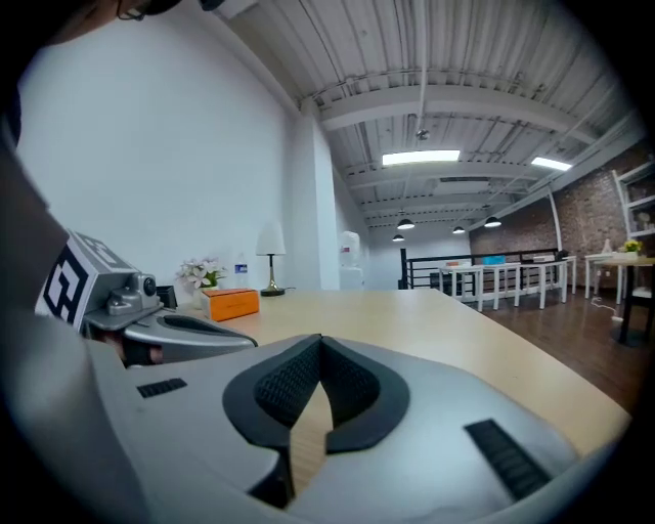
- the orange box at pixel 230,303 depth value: 38 centimeters
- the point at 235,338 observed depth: 10 centimeters
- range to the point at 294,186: 130 centimeters
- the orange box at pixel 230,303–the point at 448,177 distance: 426 centimeters
